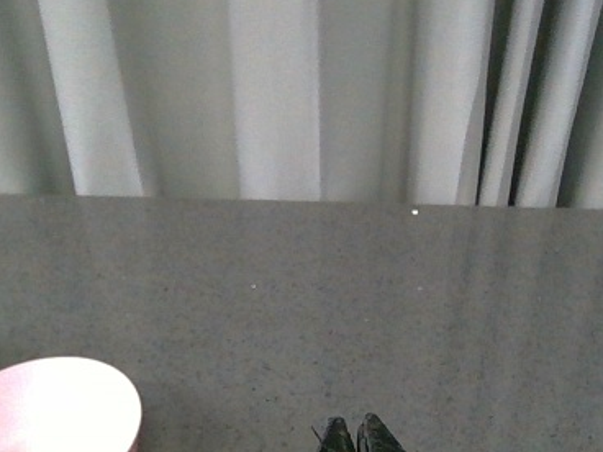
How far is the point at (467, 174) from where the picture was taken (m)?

0.677 metres

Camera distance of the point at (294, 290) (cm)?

55.5 centimetres

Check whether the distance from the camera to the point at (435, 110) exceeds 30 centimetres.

Yes

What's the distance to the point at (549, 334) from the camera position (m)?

0.501 metres

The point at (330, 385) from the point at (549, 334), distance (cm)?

18.3 centimetres

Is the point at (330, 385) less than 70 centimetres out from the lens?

Yes

